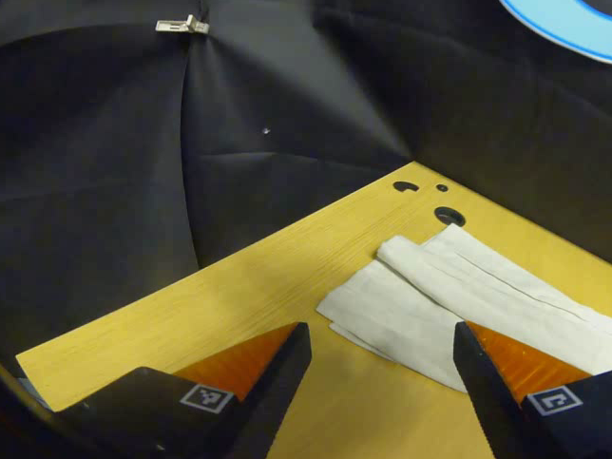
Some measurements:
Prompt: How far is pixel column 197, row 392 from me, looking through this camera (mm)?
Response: Somewhere near 82 mm.

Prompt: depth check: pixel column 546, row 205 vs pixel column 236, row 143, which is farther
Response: That would be pixel column 236, row 143.

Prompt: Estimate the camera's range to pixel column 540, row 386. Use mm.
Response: 68 mm or so.

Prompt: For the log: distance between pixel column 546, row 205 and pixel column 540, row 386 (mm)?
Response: Around 486 mm, point to point.

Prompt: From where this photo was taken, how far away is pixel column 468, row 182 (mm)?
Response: Somewhere near 512 mm.

